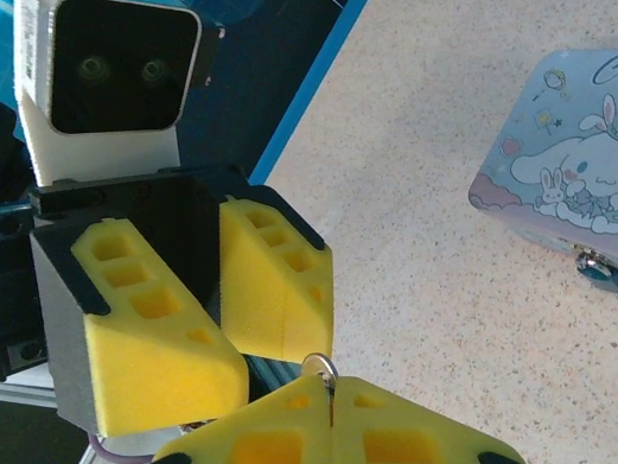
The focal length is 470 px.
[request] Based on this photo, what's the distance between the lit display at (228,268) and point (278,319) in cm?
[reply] I can't spot any lit display.
[request] At which pixel can you see the pale blue printed tin, and how far away, in cm?
[reply] (609,178), 26.6 cm
